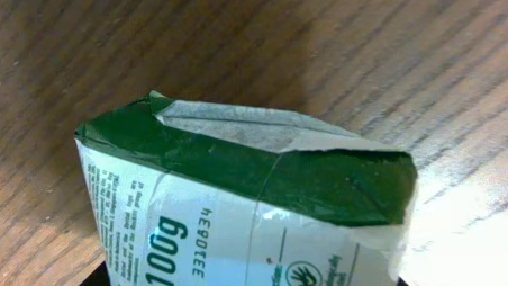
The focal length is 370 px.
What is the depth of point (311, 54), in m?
0.08
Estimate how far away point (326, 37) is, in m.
0.08
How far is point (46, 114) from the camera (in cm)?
8.8
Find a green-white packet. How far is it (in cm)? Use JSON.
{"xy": [251, 200], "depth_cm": 5.0}
